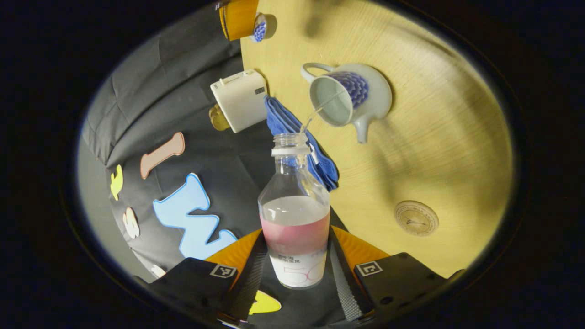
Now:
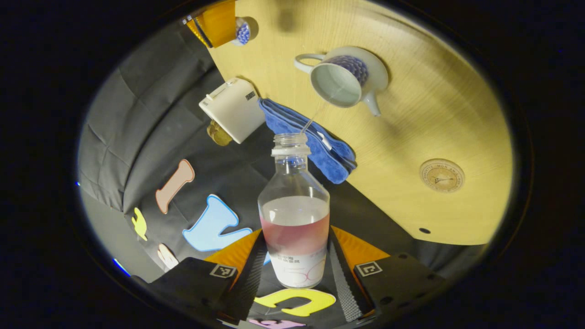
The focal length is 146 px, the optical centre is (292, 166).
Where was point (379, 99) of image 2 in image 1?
[373, 126]
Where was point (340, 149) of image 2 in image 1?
[326, 166]
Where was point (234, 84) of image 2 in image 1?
[249, 75]
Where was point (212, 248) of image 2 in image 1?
[176, 225]
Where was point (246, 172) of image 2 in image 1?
[231, 162]
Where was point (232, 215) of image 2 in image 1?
[205, 199]
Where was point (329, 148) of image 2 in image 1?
[315, 162]
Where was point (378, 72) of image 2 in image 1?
[380, 97]
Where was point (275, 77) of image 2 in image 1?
[287, 79]
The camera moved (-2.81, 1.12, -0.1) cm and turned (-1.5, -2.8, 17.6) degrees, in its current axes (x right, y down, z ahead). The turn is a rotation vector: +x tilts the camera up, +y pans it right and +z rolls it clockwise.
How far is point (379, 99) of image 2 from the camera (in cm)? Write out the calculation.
Match in image 1: (373, 126)
Lens distortion: too large to triangulate
Depth by eye ~ 16.9 cm
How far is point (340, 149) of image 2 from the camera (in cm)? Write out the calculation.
Match in image 1: (326, 166)
Lens distortion: small
With the camera's turn undone = (326, 166) rotated by (1.5, 2.8, -17.6) degrees = (331, 151)
Shift in x = 331 - 340 = -9 px, too small to triangulate
Depth by eye ~ 35.0 cm
